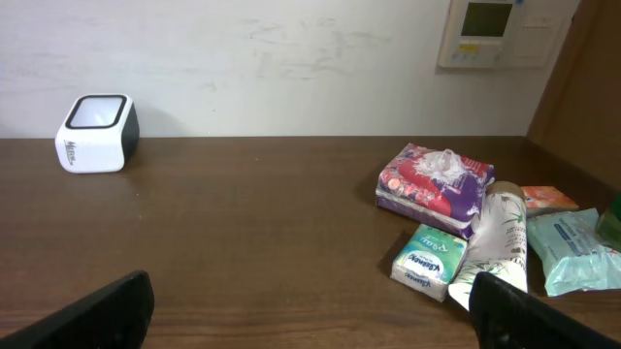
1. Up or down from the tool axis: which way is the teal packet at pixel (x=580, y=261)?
down
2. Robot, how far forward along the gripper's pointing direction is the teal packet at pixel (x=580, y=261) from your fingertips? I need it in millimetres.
173 millimetres
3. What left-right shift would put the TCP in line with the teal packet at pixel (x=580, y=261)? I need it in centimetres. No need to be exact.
27 centimetres right
